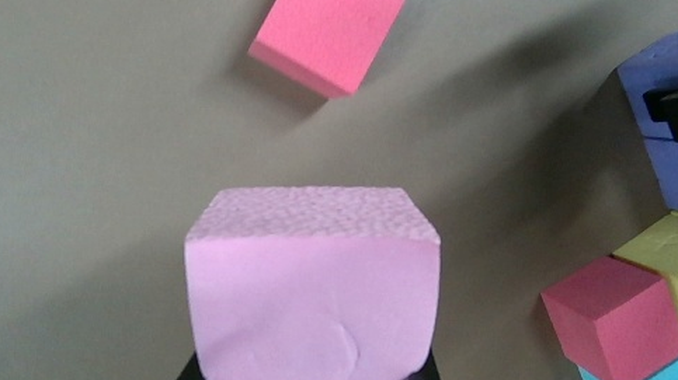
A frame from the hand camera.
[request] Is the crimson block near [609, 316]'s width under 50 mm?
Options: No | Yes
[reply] No
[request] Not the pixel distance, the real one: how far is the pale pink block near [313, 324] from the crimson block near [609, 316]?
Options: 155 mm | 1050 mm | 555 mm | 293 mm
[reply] 293 mm
